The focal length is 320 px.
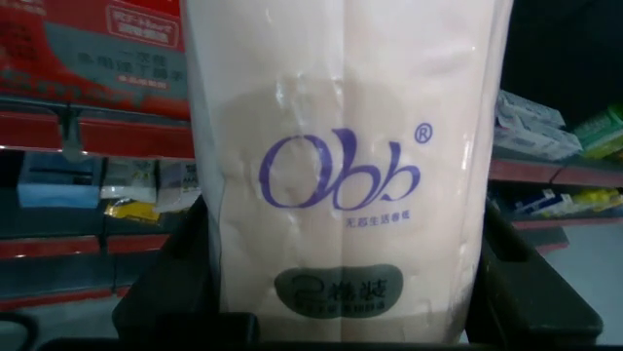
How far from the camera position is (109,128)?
29.1 centimetres

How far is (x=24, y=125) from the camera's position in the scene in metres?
0.27

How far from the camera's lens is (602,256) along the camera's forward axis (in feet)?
6.74

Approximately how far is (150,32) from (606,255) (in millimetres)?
2856

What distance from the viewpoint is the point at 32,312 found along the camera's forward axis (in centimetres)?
85.3

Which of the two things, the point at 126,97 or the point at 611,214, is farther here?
the point at 611,214

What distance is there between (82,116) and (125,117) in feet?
0.11

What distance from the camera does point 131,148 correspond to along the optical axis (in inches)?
12.19

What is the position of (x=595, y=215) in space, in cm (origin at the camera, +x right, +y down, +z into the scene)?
(123.5, 16.3, 135.9)

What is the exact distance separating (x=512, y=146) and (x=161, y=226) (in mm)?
706

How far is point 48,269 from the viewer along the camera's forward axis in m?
0.85

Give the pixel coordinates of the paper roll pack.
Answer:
(341, 145)

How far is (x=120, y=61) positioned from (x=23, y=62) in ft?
0.22

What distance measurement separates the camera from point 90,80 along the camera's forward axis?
257 mm

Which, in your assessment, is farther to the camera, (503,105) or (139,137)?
(503,105)

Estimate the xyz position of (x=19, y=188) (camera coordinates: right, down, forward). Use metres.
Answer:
(-0.505, 0.019, 0.557)

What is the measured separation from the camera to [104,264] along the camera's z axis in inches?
35.83
